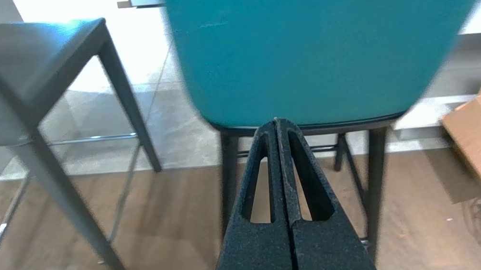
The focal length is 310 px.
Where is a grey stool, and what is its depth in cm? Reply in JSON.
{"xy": [13, 62], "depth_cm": 60.4}
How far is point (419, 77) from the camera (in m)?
0.410
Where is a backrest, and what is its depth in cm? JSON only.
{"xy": [313, 45], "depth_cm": 34.4}
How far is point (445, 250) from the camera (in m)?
0.884
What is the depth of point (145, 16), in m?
2.221
